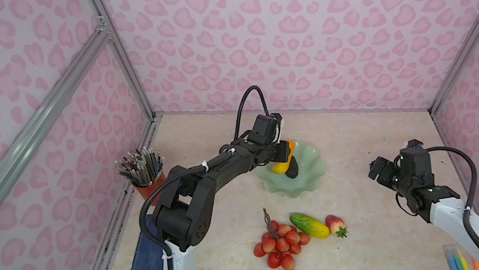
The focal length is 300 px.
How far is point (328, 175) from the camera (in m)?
1.04
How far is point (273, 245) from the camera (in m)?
0.82
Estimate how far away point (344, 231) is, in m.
0.88
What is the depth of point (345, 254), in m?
0.87
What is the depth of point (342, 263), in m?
0.85
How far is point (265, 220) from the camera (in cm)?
86.1
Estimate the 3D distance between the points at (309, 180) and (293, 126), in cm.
27.6
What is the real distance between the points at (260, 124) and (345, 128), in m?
0.51
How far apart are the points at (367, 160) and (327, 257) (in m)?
0.39
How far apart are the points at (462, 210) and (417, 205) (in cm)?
8.5
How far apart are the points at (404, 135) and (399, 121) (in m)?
0.07
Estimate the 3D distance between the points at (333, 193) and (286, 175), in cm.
16.9
